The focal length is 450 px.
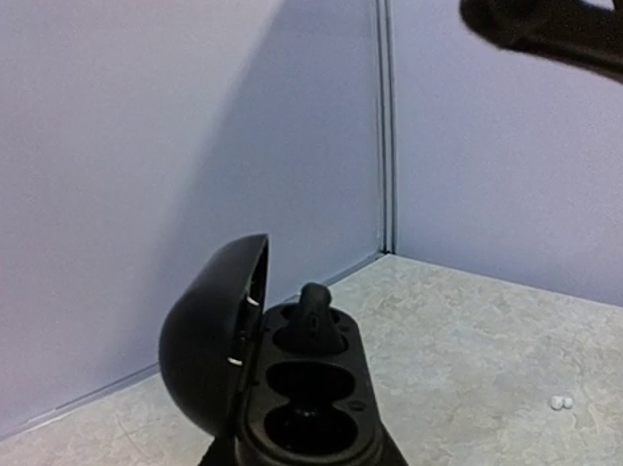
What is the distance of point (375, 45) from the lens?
917 mm

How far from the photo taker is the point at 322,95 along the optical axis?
820mm

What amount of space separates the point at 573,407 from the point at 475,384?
0.442 feet

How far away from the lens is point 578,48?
0.247ft

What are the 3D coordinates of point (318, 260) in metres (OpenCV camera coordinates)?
(0.014, 0.054, 0.895)

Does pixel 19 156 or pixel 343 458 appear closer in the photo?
pixel 343 458

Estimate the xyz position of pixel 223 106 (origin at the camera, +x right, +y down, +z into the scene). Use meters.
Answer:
(-0.134, -0.191, 0.657)

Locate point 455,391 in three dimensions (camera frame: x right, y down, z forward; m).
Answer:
(0.184, 0.205, 0.538)

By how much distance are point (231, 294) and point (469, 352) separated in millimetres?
615

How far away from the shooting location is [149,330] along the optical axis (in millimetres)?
627

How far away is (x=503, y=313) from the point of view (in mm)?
708

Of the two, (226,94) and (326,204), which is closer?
(226,94)

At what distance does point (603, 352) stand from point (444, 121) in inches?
21.70

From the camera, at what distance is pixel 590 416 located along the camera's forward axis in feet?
1.470

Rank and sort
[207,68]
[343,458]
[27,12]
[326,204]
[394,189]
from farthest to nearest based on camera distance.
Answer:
[394,189], [326,204], [207,68], [27,12], [343,458]

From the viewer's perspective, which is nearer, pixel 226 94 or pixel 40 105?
pixel 40 105

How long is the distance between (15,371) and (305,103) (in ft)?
2.091

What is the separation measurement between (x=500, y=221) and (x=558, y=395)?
1.454 ft

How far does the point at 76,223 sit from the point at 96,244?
4.1 centimetres

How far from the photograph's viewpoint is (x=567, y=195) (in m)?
0.755

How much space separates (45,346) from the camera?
508 mm

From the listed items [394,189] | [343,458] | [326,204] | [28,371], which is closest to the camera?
[343,458]

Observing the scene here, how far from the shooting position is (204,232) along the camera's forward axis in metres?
0.677
